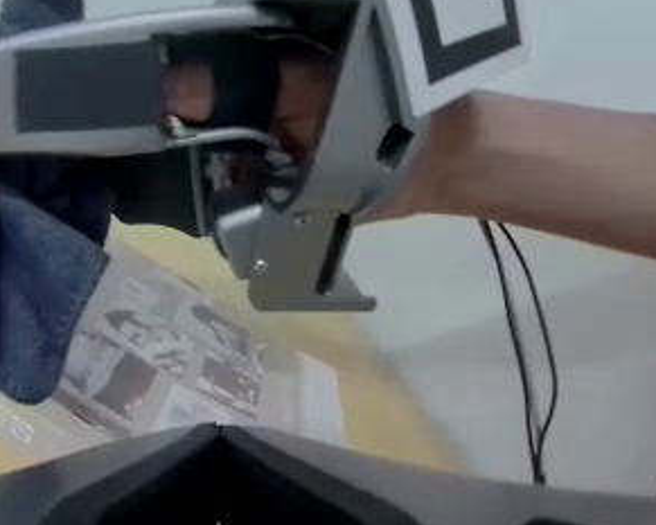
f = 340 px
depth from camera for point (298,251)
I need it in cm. approximately 13.1 centimetres
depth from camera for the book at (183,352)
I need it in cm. approximately 19.6 centimetres
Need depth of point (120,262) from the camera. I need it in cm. approximately 22.1 centimetres
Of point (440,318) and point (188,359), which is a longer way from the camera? point (440,318)
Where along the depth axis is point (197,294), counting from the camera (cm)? approximately 25.8 centimetres
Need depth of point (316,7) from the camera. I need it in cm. approximately 8.4 centimetres
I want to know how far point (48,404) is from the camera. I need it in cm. approximately 10.7 centimetres
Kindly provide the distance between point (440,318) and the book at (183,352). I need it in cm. approximately 41.4 centimetres
